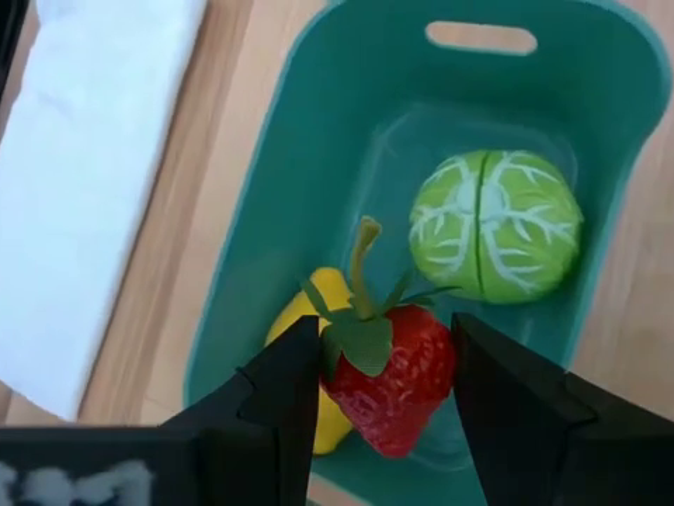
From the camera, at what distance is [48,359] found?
237 millimetres

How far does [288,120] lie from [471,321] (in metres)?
0.09

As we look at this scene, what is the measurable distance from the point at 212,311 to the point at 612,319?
0.440 feet

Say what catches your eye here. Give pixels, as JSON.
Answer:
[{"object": "yellow lemon", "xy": [327, 293]}]

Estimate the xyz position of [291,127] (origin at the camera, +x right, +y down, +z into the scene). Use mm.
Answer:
(-15, -43, 154)

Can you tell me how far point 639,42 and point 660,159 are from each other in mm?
64

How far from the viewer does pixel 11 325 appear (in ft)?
0.82

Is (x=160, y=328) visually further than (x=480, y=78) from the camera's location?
Yes

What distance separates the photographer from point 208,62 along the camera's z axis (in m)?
0.24

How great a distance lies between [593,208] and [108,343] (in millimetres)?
226

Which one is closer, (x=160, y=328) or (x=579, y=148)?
(x=579, y=148)

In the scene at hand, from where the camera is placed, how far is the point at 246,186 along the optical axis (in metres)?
0.14

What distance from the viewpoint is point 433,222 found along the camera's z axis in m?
0.14

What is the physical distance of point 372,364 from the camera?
0.297 feet

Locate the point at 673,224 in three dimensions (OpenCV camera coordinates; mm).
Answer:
(113, -10, 150)

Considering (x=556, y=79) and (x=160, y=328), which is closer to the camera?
(x=556, y=79)

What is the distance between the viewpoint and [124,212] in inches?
9.20

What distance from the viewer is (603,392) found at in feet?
0.22
